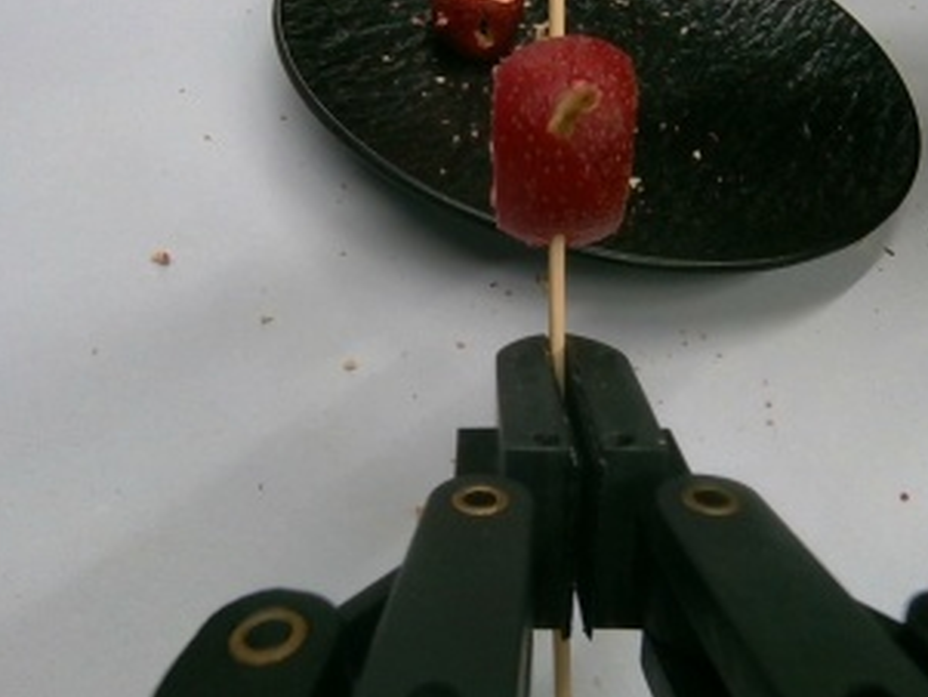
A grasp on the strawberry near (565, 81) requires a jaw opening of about 1.8 centimeters.
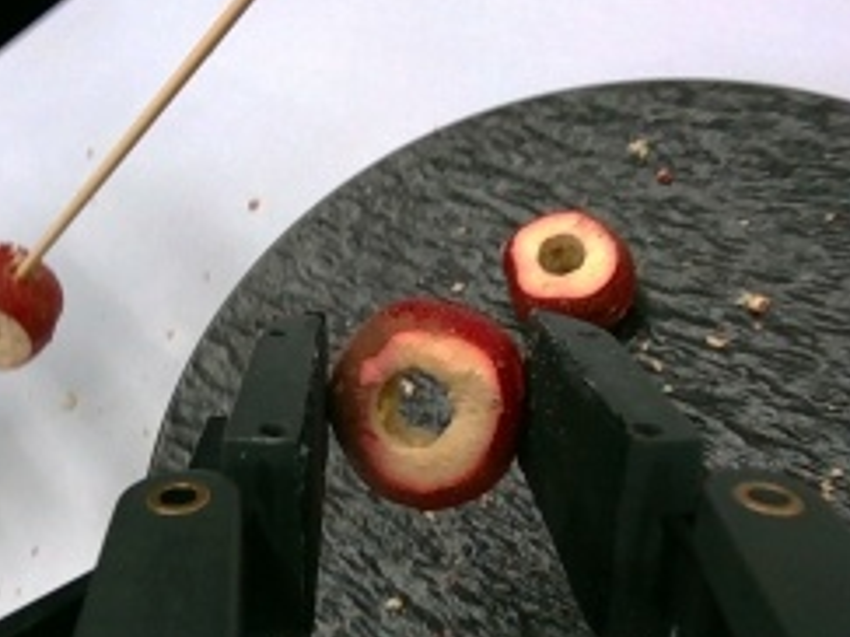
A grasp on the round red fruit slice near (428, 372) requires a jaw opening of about 2.2 centimeters.
